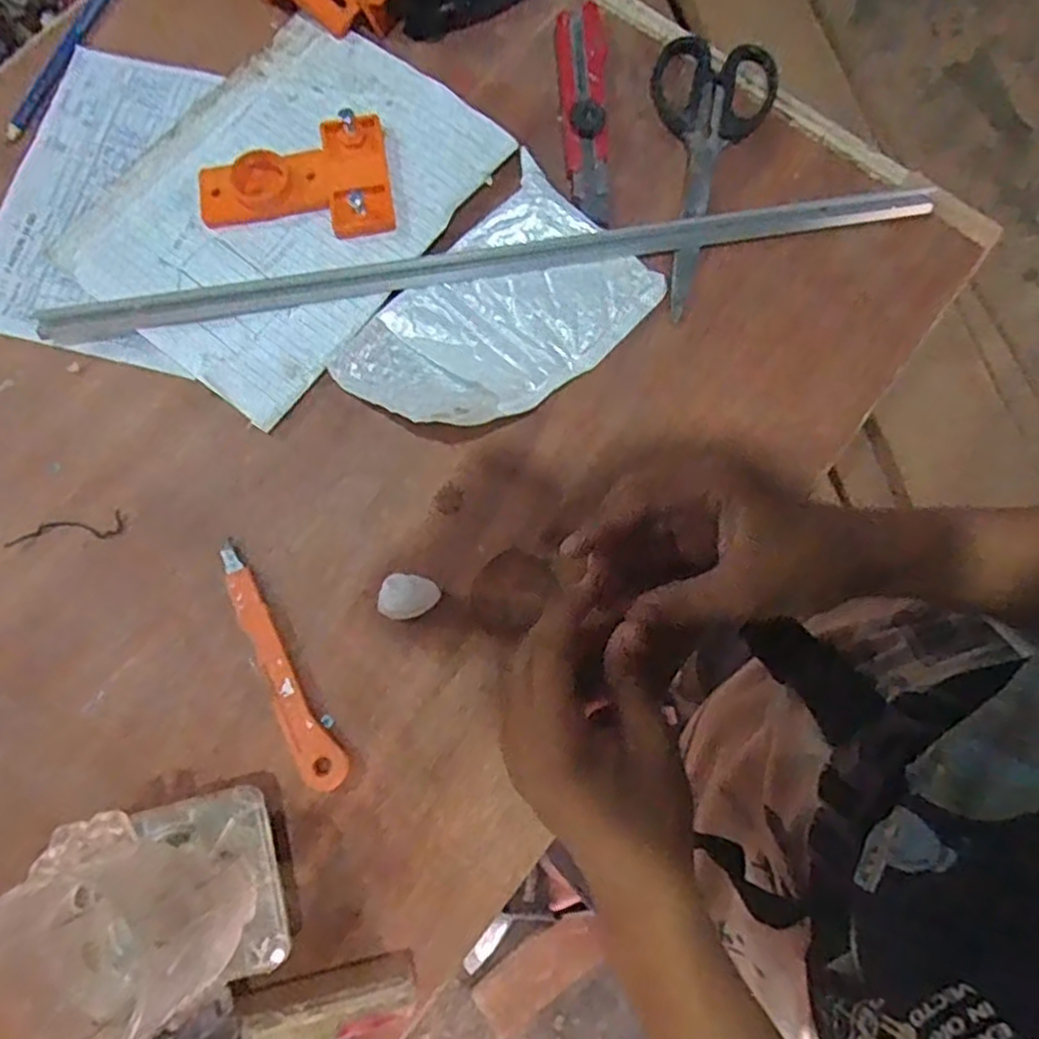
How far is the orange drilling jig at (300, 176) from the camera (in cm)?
45.1
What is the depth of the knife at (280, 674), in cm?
39.7
